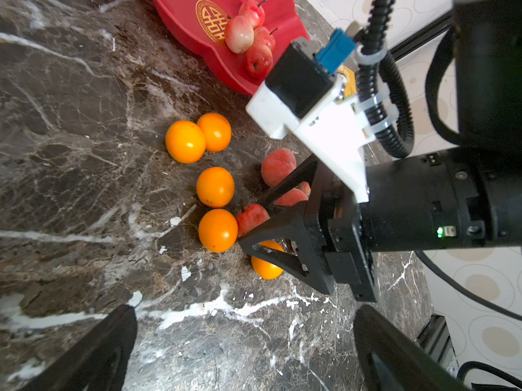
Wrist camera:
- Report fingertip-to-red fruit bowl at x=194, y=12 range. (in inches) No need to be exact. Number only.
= 12
